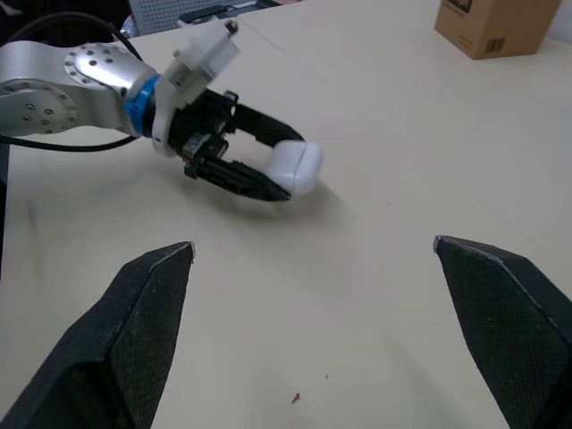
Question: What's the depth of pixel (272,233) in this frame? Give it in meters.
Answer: 0.290 meters

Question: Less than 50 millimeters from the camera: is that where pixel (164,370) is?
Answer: no

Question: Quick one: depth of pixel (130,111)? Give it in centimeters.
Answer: 28.1 centimeters

